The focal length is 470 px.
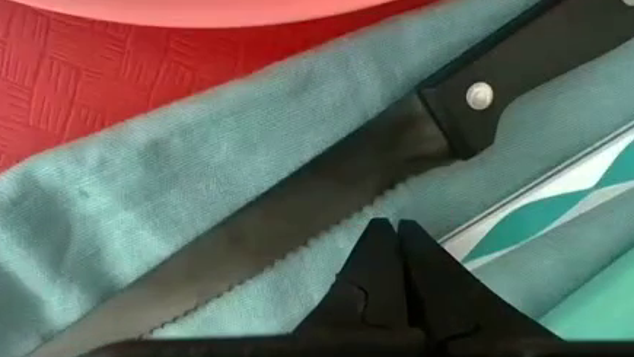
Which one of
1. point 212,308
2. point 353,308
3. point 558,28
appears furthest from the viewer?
point 212,308

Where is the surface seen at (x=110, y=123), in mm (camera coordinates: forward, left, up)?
(114, 48, 13)

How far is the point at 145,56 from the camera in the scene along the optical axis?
11.1 cm

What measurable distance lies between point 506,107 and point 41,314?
0.116 m

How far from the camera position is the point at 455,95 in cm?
9.9

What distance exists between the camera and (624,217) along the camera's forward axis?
0.379 feet

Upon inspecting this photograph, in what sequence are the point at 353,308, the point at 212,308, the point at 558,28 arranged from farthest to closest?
the point at 212,308 > the point at 558,28 > the point at 353,308

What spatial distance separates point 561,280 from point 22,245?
0.130 metres

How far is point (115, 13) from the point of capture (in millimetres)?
92

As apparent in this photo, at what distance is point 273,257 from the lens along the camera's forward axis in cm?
11.4

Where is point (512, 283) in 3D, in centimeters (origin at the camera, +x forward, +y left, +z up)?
(11.9, -5.1, -2.7)

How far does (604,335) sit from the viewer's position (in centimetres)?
11.4

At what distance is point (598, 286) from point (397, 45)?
0.264 ft

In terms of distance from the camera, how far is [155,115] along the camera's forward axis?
10.8cm

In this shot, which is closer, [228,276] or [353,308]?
[353,308]

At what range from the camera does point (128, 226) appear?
11.1 cm

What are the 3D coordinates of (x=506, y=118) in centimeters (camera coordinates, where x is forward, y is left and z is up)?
(11.0, -4.6, 1.4)

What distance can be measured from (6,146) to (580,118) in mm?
136

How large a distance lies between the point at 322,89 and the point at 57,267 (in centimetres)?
7.2

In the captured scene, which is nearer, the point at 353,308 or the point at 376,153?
the point at 353,308

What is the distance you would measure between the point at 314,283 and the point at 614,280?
77 millimetres

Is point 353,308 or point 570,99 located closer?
point 353,308

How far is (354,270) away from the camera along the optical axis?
79 millimetres
